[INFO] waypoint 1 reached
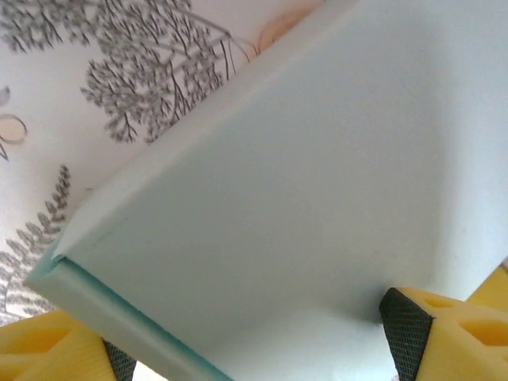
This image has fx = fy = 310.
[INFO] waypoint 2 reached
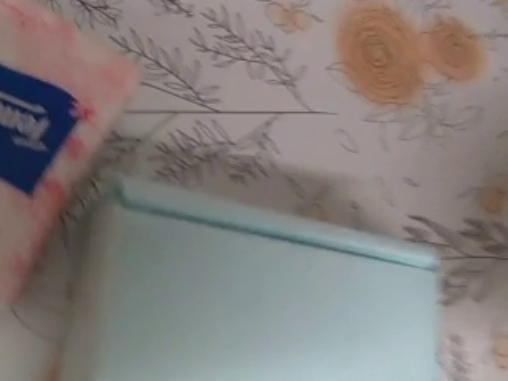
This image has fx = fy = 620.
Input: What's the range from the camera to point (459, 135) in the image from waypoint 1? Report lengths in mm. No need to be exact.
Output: That's 87 mm.
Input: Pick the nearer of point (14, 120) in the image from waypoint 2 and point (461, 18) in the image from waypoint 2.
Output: Point (14, 120) in the image from waypoint 2 is closer.
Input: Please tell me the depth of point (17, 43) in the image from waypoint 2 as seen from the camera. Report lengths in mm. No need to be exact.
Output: The depth is 160 mm.
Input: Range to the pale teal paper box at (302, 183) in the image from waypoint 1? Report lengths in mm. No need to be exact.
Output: It's roughly 71 mm from the lens.
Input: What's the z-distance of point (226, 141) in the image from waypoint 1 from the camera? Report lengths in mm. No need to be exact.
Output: It's 62 mm away.
